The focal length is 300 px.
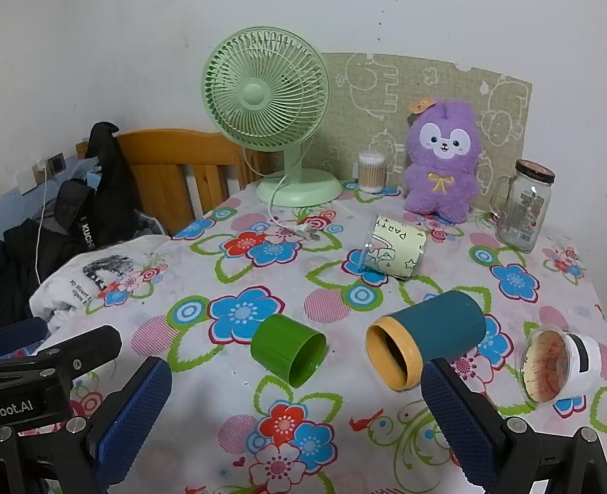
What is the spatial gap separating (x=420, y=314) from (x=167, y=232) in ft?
3.090

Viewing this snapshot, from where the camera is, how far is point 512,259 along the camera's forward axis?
39.1cm

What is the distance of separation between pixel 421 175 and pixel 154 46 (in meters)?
0.794

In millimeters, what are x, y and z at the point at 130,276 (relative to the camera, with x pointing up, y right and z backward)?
(-39, -254, -387)

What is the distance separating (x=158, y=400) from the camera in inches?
3.46

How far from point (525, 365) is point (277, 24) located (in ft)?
2.367

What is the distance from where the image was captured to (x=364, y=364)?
260 mm

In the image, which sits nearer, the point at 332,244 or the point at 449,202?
the point at 332,244

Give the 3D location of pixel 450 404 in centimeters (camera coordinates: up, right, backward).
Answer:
(-5.0, 4.8, -7.9)

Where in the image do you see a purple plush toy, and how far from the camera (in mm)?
[442,160], 453 mm

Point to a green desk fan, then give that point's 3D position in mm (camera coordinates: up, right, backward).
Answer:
[269, 101], at (220, -50, -413)

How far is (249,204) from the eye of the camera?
568 millimetres

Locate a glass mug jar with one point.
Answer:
(523, 206)

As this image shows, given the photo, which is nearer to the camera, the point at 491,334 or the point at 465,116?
the point at 491,334

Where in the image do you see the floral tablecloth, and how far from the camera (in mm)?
(298,478), 172 mm

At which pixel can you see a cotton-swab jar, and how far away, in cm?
(371, 172), 57.3 cm

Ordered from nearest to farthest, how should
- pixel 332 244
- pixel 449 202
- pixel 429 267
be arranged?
pixel 429 267
pixel 332 244
pixel 449 202

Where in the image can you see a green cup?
(288,349)

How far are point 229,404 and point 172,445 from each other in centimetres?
6.4

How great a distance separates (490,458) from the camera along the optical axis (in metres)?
0.052

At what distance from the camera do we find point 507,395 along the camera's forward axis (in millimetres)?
209

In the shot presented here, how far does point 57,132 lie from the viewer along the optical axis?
104.8 centimetres

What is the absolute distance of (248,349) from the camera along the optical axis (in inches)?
11.01
